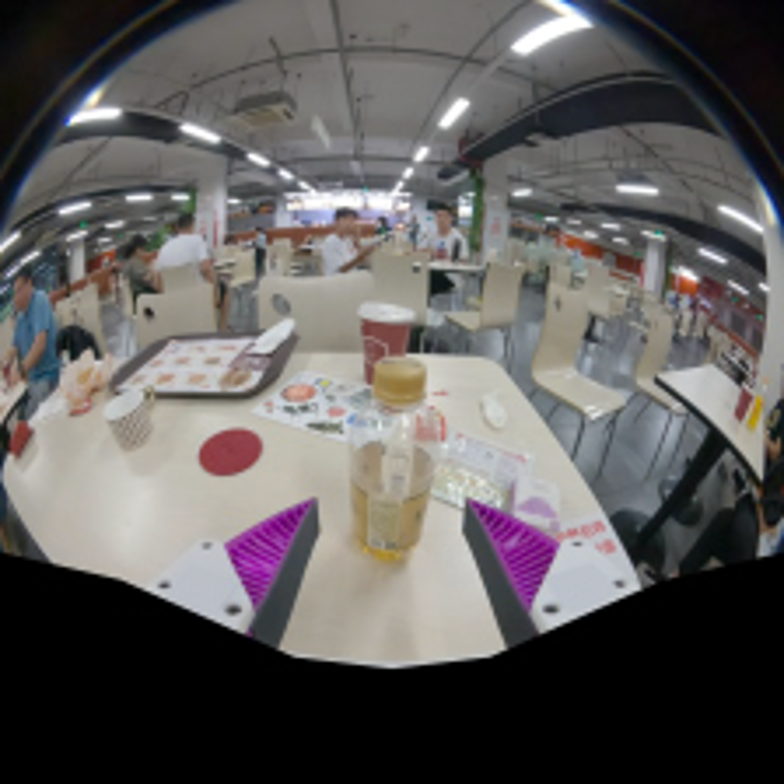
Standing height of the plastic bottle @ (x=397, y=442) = 180 mm
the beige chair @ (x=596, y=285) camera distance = 2879 mm
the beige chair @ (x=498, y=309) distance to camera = 1837 mm
